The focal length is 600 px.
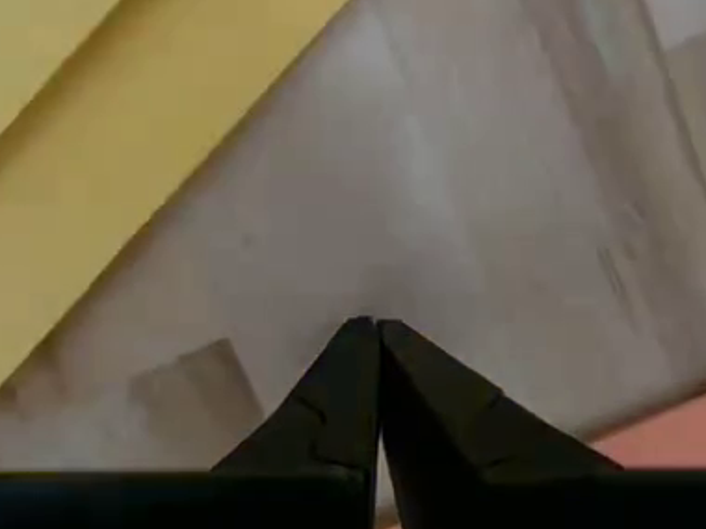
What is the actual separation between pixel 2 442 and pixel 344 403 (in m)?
0.067

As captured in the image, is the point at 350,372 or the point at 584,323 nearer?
the point at 350,372

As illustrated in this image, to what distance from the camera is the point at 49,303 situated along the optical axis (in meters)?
0.097

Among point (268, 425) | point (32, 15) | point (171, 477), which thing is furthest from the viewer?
point (32, 15)

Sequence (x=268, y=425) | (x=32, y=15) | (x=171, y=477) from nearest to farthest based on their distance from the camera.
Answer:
(x=171, y=477), (x=268, y=425), (x=32, y=15)

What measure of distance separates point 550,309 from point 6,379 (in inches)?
3.65

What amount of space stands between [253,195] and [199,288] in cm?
1.8

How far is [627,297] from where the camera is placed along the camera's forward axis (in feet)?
0.343

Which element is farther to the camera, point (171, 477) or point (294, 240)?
point (294, 240)

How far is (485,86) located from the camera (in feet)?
0.314

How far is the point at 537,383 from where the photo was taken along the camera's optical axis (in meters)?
0.106

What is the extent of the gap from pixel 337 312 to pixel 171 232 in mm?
30

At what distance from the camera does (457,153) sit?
0.320ft

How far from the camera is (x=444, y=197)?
0.099 meters

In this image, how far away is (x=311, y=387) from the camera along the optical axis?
0.076 meters

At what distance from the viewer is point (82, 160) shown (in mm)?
93

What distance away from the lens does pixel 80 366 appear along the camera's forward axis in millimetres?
100

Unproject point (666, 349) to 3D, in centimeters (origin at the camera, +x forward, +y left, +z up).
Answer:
(10.7, -5.4, -1.5)

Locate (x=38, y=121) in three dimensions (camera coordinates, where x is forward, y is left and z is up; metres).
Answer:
(0.092, 0.050, 0.023)

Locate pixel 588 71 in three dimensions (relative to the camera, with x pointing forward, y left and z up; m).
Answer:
(0.097, -0.037, 0.031)

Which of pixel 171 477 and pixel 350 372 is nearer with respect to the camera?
pixel 171 477

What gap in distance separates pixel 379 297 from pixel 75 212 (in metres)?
0.051

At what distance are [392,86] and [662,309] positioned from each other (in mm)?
60
